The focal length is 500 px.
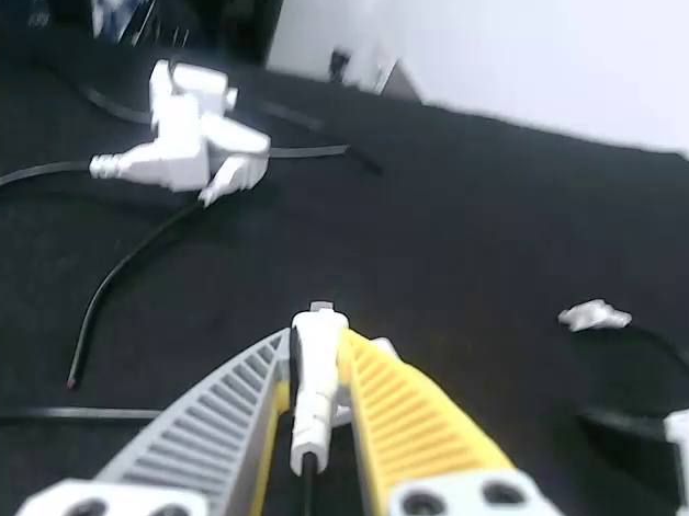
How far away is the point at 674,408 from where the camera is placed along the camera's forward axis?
1.080 feet

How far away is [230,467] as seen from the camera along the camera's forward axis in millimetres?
82

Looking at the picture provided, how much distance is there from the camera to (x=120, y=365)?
22.2cm

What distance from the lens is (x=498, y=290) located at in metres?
0.34

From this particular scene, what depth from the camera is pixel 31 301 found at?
0.23 m

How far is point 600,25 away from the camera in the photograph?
0.74 meters

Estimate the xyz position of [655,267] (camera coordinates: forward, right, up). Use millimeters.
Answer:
(435, 265, -8)

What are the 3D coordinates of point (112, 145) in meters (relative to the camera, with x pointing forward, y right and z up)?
(0.306, -0.144, 0.070)

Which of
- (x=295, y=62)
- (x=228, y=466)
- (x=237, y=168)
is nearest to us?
(x=228, y=466)

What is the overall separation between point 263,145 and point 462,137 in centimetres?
22.7

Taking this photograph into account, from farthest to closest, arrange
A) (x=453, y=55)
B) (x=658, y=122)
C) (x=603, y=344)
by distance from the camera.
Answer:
1. (x=453, y=55)
2. (x=658, y=122)
3. (x=603, y=344)

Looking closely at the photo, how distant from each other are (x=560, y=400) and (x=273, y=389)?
24.4 centimetres

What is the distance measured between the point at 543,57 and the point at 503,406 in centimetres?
73.4

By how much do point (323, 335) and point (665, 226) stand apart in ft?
1.59

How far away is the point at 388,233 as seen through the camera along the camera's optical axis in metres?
0.34

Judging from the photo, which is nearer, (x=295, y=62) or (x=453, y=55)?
(x=453, y=55)

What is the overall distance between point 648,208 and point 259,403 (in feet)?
1.71

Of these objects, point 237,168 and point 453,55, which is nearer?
point 237,168

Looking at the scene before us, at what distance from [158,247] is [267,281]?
0.06 m

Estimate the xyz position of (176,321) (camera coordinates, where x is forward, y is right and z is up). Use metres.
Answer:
(0.245, -0.083, -0.031)

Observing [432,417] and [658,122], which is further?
[658,122]

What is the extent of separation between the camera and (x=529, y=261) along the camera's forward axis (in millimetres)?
378

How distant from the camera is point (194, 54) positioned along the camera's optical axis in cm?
40.5
